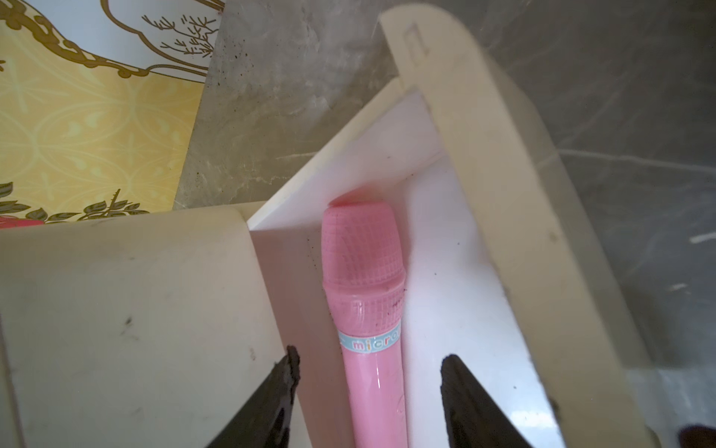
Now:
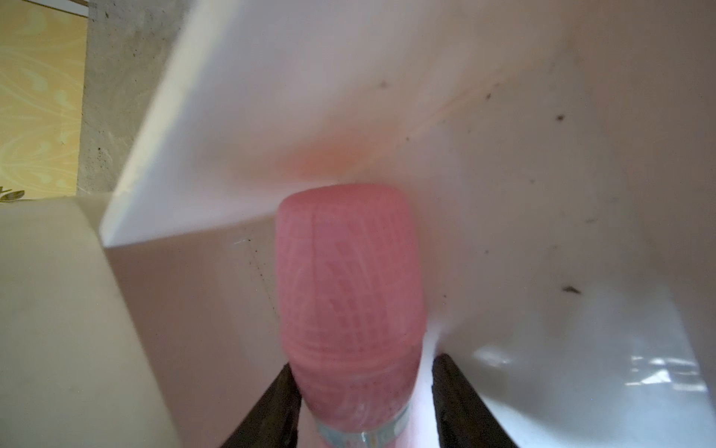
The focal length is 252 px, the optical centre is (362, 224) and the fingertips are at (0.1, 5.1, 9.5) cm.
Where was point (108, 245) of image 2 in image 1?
[251, 229]
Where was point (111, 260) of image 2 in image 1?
[252, 237]
